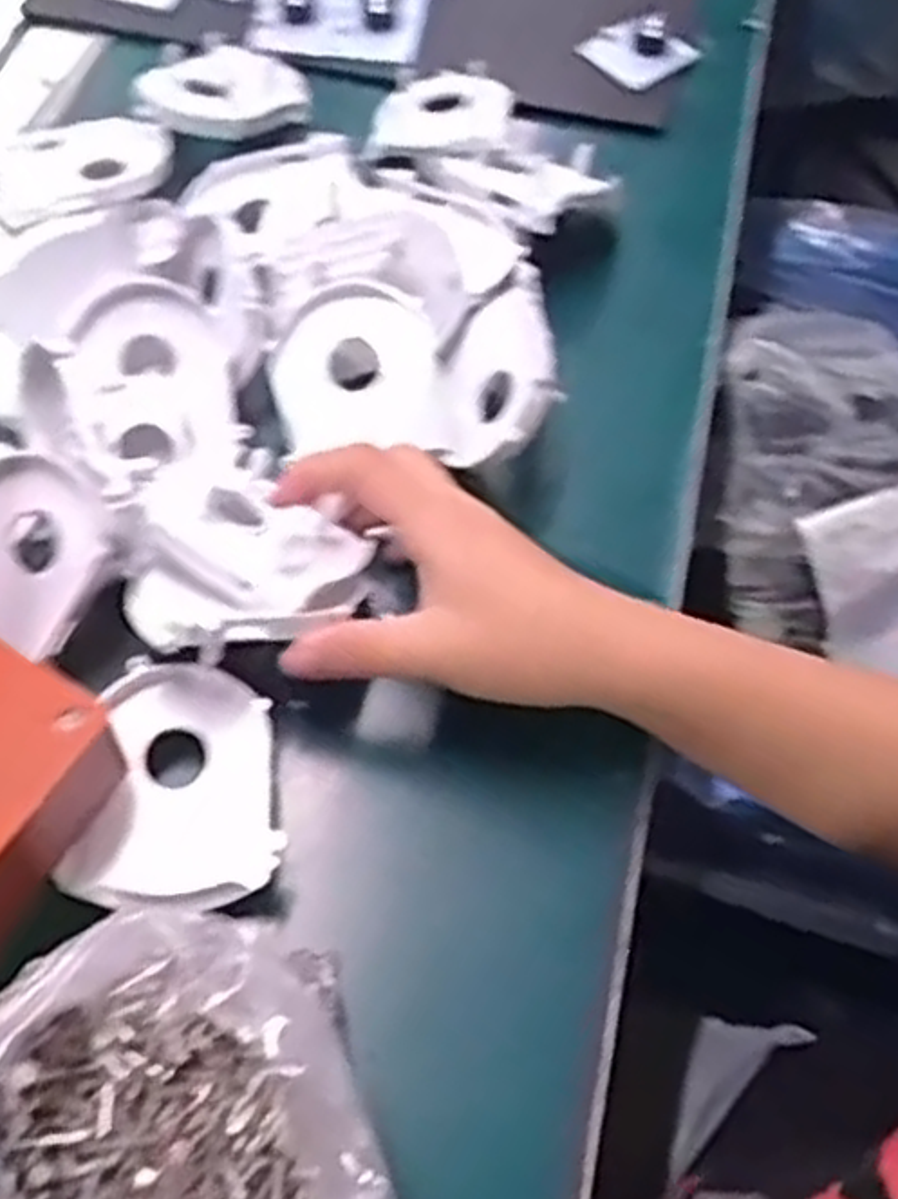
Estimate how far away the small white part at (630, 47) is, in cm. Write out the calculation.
Edge pixels: (584, 62), (668, 15)
Physical size ≈ 5.2 cm
Apparent size = √((668 - 584)² + (62 - 15)²) = 96 px
Focal length ≈ 1220 px
Distance = focal length · physical size / apparent size = 1220 · 5.2 / 96 = 66.1 cm
